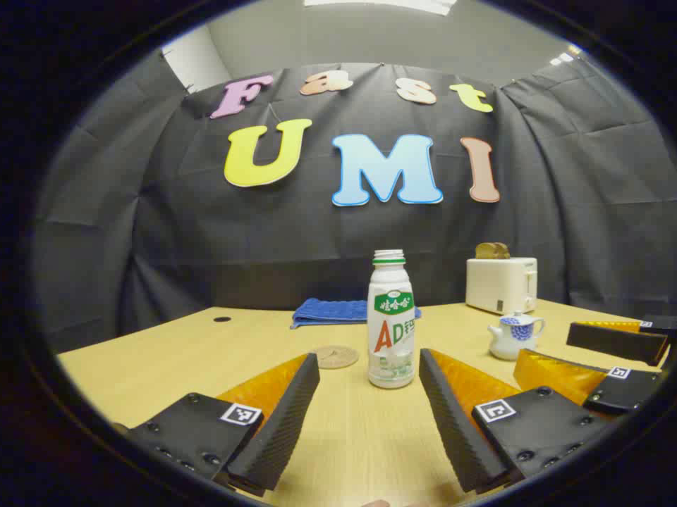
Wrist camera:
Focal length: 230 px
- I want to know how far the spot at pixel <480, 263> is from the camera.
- Maybe 56.2 centimetres.
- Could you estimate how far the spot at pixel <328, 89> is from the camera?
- Maybe 76.2 centimetres.
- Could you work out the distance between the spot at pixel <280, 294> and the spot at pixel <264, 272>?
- Roughly 10.2 centimetres.
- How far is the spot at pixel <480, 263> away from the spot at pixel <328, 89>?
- Around 102.3 centimetres.
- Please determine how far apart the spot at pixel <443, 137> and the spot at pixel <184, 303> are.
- Just about 129.9 centimetres.
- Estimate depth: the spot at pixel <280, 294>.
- Approximately 74.3 centimetres.
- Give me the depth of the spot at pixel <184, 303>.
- It's roughly 75.9 centimetres from the lens.
